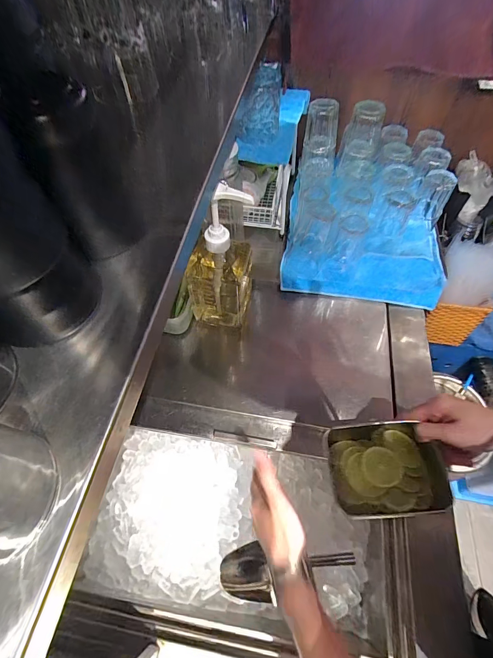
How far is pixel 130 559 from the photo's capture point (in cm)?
51.3

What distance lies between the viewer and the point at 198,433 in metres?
0.557

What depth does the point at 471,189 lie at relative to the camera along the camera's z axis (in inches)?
31.72

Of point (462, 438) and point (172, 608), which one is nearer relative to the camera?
point (462, 438)

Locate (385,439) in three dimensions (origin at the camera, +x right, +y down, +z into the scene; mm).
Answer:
(182, 144, 425)

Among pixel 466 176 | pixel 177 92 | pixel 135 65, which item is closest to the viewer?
pixel 135 65

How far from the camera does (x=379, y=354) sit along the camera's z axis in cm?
61.8

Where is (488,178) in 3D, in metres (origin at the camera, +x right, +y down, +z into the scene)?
(0.590, -0.367, 0.794)

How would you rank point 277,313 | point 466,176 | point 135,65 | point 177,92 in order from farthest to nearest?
point 466,176 → point 277,313 → point 177,92 → point 135,65

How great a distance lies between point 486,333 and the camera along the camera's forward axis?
791 millimetres

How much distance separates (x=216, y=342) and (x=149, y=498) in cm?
29.8

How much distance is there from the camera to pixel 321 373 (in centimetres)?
59.4

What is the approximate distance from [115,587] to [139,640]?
117mm

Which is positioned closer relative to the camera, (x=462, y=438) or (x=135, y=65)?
(x=462, y=438)

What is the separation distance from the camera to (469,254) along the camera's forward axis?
26.31 inches

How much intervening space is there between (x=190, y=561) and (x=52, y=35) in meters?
0.754

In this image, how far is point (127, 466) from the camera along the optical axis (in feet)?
1.951

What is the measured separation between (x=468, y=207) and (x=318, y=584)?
887 mm

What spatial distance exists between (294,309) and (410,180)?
0.352 metres

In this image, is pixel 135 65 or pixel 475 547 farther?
pixel 475 547

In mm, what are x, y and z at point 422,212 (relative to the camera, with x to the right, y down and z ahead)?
(374, -248, 695)

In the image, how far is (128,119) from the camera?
1.537 ft

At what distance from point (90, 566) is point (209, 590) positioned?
0.201 metres
